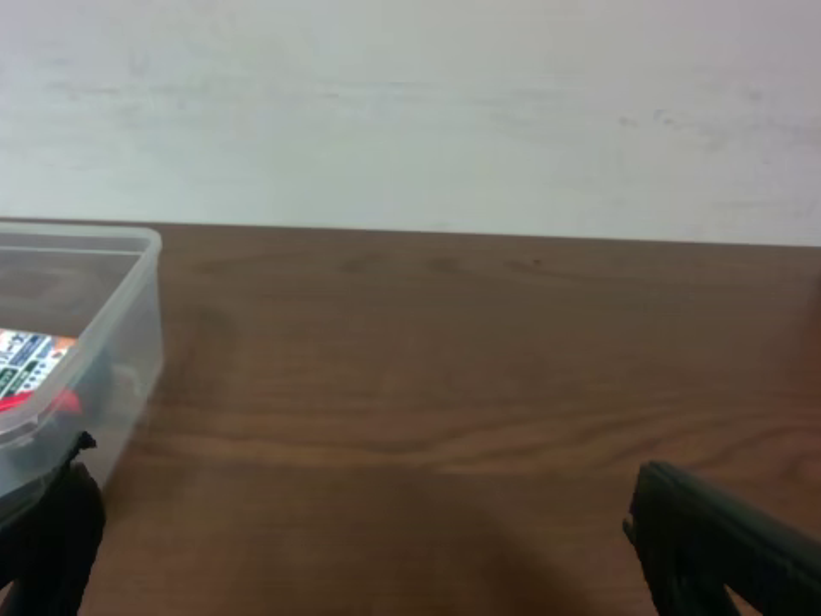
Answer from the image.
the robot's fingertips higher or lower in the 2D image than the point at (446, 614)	higher
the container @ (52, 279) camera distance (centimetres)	37
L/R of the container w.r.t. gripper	left
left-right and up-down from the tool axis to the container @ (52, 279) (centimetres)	left 21, down 7
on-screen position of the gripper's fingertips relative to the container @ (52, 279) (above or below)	below
